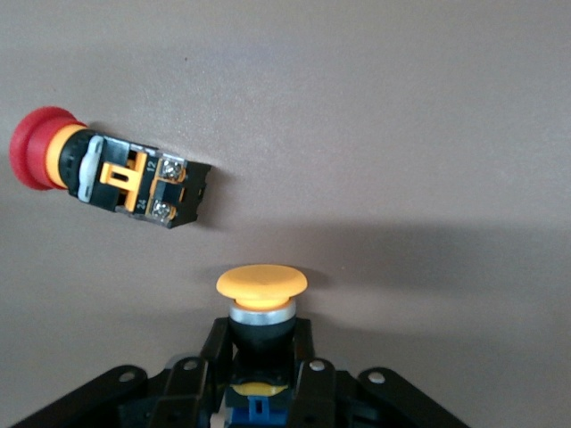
**Find which of the red-capped black switch located at (108, 174) and the surface at (150, 380) lies farther from the camera.**
red-capped black switch located at (108, 174)

**Does the yellow cap located at (261, 283) or the surface at (4, 297) sit farther from the camera?**
surface at (4, 297)

**I'm trying to figure out how much farther back the surface at (170, 365) is than the surface at (94, 145). Any idea, in inches? Leave out the unit.**
1.5

**Checking: how far is the surface at (519, 13) from my camera right now, in inches? Leave out the unit.**
6.0

**If I drew a straight line from the surface at (150, 380) to the surface at (26, 169), how long would it be, in inches? Leave out the unit.**
4.2

